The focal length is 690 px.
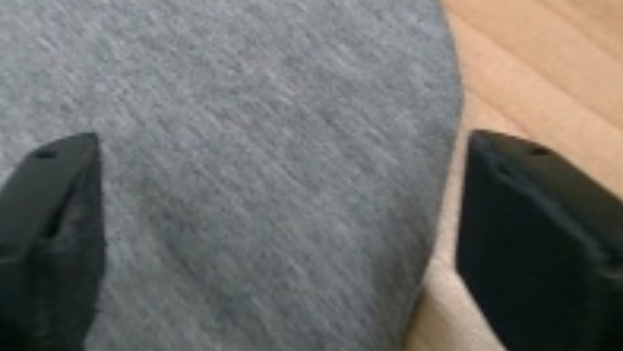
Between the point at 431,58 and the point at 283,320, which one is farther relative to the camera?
the point at 431,58

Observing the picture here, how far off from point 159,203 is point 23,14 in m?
0.055

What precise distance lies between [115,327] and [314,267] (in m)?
0.028

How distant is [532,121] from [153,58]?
72 mm

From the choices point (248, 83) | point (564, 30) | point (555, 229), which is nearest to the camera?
point (555, 229)

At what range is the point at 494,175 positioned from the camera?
3.62 inches

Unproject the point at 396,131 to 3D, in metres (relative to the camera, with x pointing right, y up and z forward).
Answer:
(0.013, 0.007, 0.114)

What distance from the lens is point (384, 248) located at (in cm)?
10.1

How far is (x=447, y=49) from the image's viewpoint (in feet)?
0.418

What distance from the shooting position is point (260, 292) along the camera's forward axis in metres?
0.096

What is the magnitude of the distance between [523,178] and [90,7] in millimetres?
88

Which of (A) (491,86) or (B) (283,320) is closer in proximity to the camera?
(B) (283,320)

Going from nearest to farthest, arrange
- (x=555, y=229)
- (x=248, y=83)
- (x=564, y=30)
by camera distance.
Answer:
(x=555, y=229), (x=248, y=83), (x=564, y=30)

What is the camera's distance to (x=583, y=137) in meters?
0.135

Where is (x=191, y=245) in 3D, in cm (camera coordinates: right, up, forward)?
(-1.7, -1.0, 9.8)

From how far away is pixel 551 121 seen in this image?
13.6 centimetres

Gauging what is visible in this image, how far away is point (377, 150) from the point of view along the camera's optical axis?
11.1 cm

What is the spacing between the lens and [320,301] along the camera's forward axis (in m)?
0.096

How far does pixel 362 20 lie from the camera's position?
129 millimetres

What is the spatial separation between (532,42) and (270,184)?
6.8cm

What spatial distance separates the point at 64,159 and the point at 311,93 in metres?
0.046

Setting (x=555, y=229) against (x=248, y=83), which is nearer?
(x=555, y=229)

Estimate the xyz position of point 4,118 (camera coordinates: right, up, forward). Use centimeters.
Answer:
(-5.3, 1.0, 11.3)
